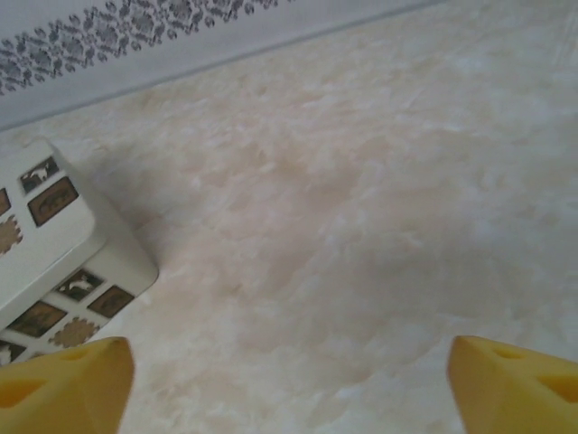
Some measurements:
Of the point at (194, 239) and the point at (384, 218), which one is farther from the camera? -> The point at (194, 239)
Of the point at (530, 321) and the point at (525, 152), which one is farther from the camera? -> The point at (525, 152)
Of the point at (277, 266) and the point at (309, 80), which one is farther from the camera? -> The point at (309, 80)
So how far is the point at (530, 321) from the point at (277, 266)? Give it in centimetres. -> About 17.7cm
